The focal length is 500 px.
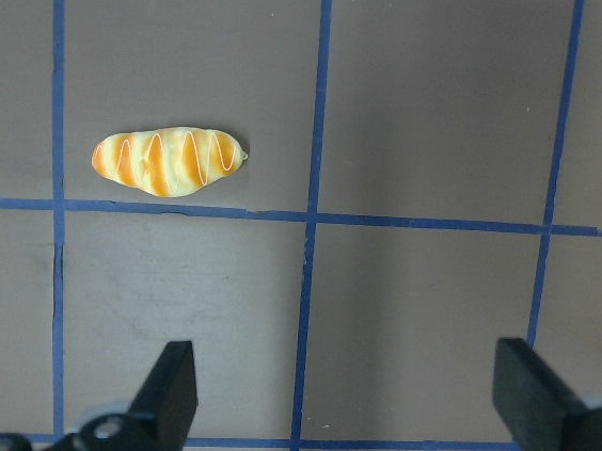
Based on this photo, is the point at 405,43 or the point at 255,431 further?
the point at 255,431

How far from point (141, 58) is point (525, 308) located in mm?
450

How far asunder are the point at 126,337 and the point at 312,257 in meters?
0.200

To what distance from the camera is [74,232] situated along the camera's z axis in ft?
1.564

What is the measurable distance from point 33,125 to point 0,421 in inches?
11.65

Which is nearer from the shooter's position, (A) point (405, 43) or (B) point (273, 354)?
(A) point (405, 43)

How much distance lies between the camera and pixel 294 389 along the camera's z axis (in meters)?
0.511

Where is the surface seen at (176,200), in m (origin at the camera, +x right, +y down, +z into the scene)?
(-0.118, -0.023, 0.477)

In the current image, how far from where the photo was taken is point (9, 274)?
479mm

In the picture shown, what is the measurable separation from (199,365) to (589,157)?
17.44 inches

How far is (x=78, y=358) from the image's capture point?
49.4cm

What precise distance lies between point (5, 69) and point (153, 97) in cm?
13.1

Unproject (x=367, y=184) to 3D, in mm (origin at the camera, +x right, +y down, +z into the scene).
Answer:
(65, -39, 486)

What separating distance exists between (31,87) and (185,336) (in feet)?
0.890

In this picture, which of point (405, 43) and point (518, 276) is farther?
point (518, 276)

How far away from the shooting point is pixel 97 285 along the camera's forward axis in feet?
1.591

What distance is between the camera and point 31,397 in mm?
497

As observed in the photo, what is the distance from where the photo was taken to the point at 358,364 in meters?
0.511

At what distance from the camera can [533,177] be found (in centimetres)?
49.3

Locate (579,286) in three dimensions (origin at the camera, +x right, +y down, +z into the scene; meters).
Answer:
(0.288, 0.063, 0.511)

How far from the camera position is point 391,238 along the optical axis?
1.621 ft
